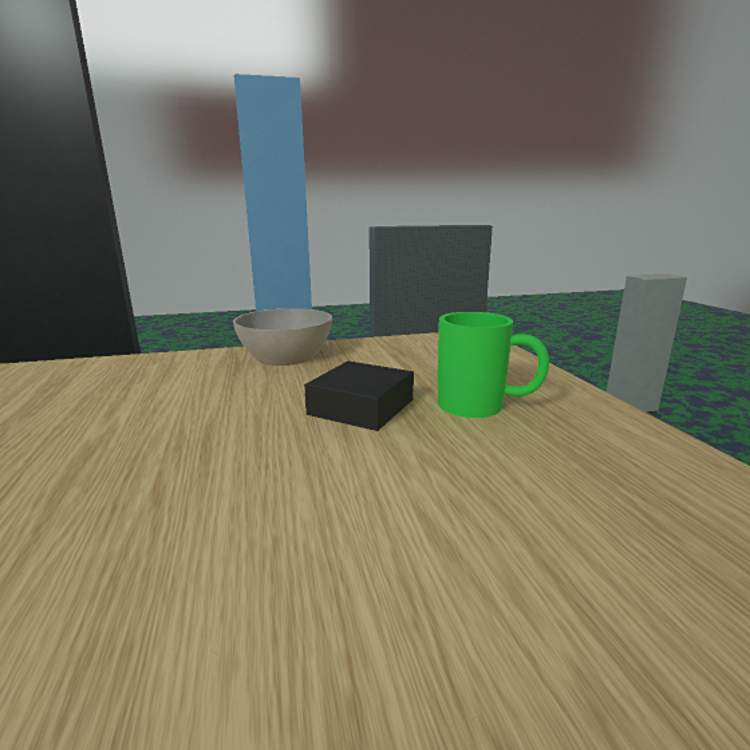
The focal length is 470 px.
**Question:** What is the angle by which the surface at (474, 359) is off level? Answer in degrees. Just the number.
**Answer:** 89

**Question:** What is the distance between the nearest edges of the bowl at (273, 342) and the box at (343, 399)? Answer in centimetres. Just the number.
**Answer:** 8.9

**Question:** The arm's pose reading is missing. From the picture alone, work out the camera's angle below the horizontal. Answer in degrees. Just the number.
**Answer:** 20

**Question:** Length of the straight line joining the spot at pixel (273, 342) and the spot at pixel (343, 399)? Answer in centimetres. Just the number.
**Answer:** 18.0

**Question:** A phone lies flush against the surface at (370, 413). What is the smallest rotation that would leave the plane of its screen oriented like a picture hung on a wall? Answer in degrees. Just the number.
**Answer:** 0

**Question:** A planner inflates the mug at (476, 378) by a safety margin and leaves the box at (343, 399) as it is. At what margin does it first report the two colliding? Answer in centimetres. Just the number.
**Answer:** 2.5

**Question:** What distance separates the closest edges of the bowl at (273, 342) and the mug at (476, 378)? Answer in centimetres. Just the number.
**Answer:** 18.0

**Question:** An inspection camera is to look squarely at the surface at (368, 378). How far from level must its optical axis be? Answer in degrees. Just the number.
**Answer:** 90

